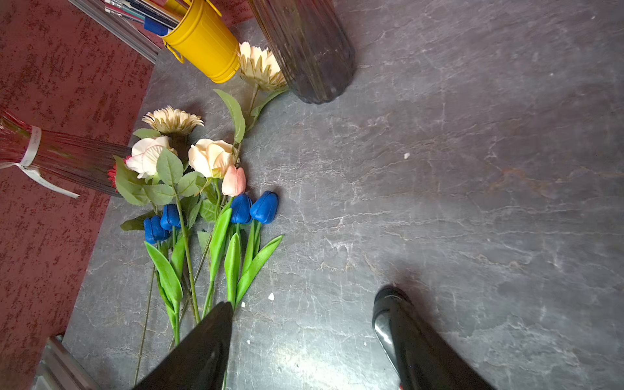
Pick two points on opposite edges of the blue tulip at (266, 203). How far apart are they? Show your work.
Real size ≈ 4.2 cm
Opposite edges: (258, 220), (273, 192)
Size in the image = sqrt((273 - 258)^2 + (220 - 192)^2) = 32 px
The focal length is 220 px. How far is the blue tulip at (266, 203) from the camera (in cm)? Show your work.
Distance from the camera = focal length * real size / size in the image = 220 * 4.2 / 32 = 28.9 cm
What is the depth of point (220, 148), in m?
0.34
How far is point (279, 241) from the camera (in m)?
0.30
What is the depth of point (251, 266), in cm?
30.2
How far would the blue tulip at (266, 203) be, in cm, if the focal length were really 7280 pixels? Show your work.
Distance from the camera = focal length * real size / size in the image = 7280 * 4.2 / 32 = 955.5 cm
